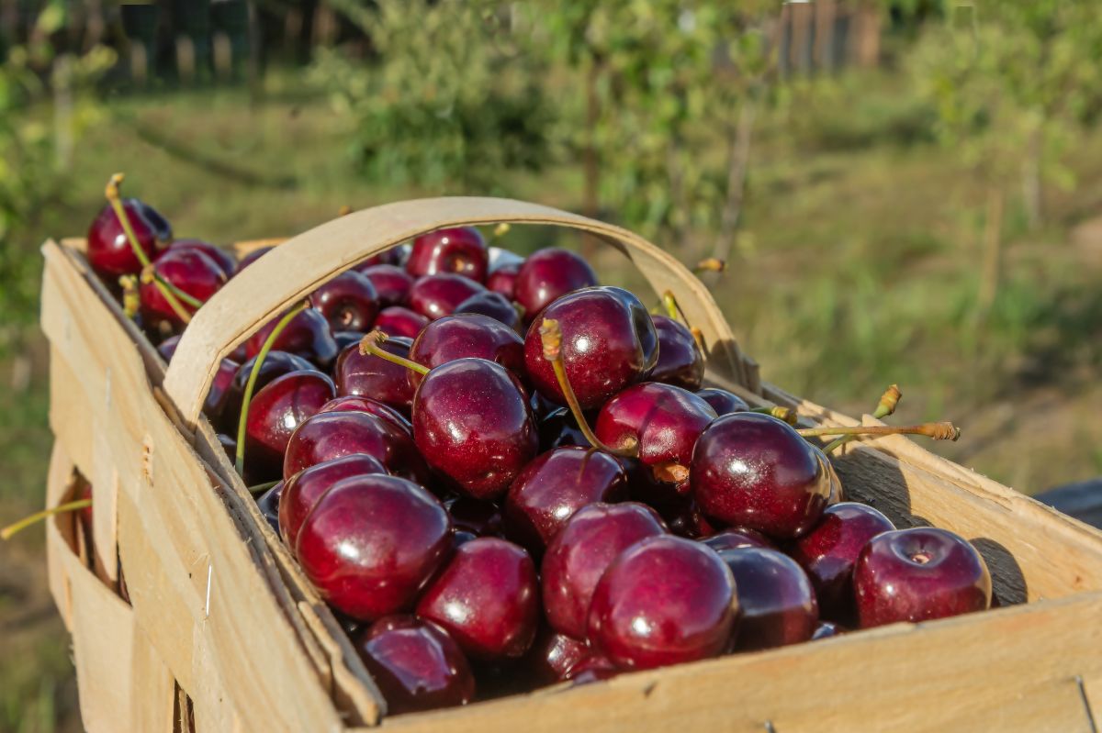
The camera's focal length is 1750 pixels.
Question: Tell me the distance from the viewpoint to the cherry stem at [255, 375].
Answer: Approx. 38.2 cm

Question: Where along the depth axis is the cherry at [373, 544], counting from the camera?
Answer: Approx. 30.6 cm

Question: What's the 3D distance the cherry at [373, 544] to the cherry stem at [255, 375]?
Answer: Approx. 8.8 cm

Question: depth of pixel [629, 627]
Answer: Approx. 29.0 cm

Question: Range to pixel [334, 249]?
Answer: Approx. 35.6 cm

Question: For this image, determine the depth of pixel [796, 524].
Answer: Approx. 33.6 cm

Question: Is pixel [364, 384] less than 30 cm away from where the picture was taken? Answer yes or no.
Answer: No

